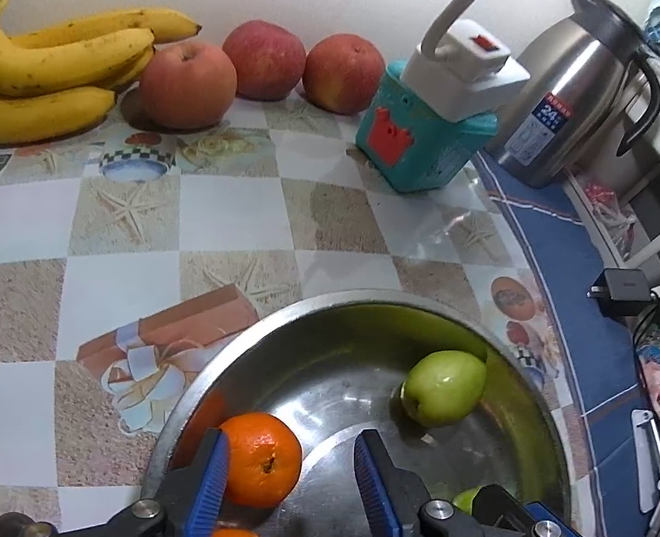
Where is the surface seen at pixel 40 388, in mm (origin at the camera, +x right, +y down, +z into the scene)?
(-138, 51, 132)

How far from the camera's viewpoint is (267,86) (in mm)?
294

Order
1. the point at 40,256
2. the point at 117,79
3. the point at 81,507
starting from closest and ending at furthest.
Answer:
the point at 81,507 → the point at 40,256 → the point at 117,79

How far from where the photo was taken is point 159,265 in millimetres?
190

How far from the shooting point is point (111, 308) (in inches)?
6.60

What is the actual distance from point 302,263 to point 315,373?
6.8 centimetres

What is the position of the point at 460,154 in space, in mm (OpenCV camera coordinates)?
(104, -94, 277)

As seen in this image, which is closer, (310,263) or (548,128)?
(310,263)

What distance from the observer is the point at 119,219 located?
19.6cm

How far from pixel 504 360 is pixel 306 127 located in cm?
23.5

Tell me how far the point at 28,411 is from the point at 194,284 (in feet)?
0.36

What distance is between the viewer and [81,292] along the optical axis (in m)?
0.17

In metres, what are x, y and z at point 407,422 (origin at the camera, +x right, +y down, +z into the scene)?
(0.045, 0.083, 0.192)

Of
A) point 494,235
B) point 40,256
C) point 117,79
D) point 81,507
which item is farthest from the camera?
point 494,235

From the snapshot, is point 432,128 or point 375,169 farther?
point 375,169

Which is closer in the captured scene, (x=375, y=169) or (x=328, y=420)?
(x=328, y=420)

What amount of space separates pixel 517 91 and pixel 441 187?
4.56 inches

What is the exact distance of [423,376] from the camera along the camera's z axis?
0.580ft

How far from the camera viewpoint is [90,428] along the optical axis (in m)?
0.13

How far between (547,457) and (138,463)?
231mm

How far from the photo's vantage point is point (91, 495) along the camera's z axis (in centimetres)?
11.7

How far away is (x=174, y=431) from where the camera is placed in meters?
0.12

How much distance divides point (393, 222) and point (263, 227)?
0.326ft
